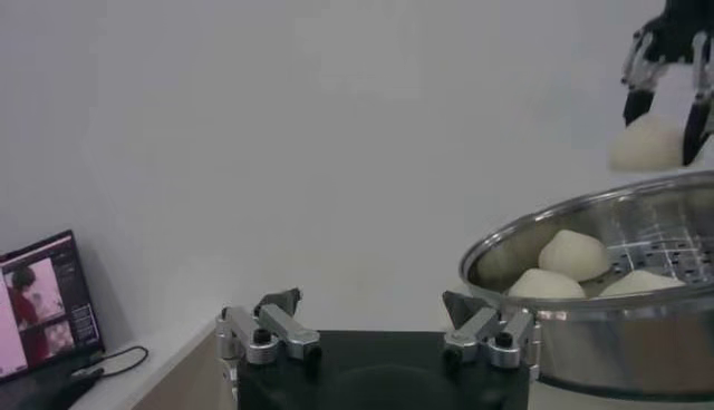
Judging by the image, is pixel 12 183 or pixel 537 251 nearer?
pixel 537 251

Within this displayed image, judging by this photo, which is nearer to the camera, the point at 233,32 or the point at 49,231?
the point at 233,32

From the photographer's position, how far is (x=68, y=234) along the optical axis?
2.272ft

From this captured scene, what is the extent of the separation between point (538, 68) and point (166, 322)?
83.5cm

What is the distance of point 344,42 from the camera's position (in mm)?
641

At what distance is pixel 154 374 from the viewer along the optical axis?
492mm

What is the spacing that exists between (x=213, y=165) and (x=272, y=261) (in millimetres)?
212

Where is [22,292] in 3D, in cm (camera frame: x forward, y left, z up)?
(69.5, 64.2, -16.4)

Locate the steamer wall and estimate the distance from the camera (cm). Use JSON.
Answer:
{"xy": [602, 333], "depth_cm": 24.7}

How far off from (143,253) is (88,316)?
14.8 centimetres

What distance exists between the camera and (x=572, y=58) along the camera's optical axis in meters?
0.60

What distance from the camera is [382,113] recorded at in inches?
25.53

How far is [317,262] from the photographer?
0.69 meters

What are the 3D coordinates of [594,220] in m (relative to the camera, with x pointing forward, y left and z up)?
(0.455, -0.294, -0.017)

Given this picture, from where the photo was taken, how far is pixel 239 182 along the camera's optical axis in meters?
0.69

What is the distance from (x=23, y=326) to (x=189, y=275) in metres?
0.32

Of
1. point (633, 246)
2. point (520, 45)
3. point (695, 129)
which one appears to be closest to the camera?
point (695, 129)

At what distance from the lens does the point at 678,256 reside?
0.39 meters
